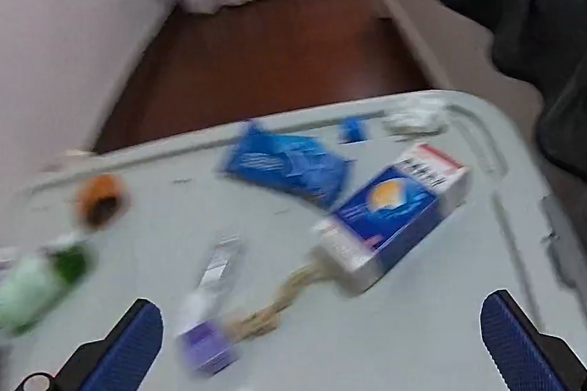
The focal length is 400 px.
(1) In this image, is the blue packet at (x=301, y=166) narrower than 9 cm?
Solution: yes
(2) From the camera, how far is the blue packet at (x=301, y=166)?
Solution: 12.9 in, roughly.
